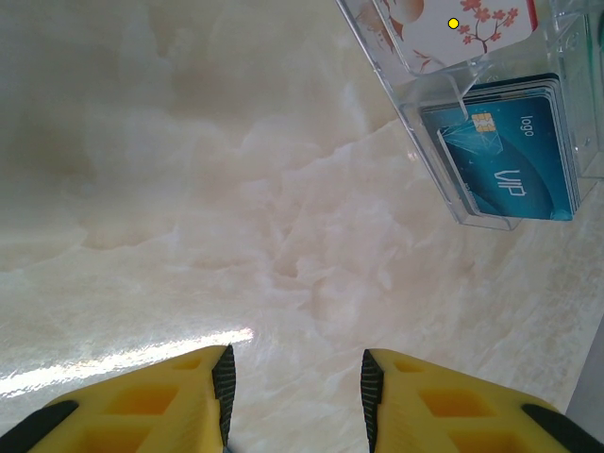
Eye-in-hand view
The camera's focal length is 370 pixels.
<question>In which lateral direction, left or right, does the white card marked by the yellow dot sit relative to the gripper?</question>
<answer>Right</answer>
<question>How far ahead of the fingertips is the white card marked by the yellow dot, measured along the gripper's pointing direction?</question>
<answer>Approx. 8.7 cm</answer>
